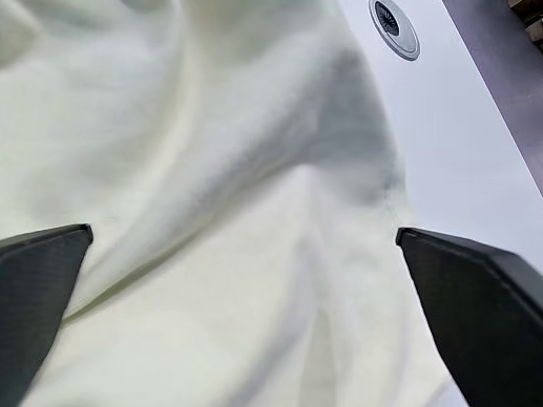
pixel 430,273 camera distance (metres): 0.086
pixel 37,402 camera distance (metres): 0.072
pixel 463,344 camera distance (metres): 0.072
pixel 141,44 camera distance (metres): 0.127
pixel 184,284 camera distance (metres): 0.106
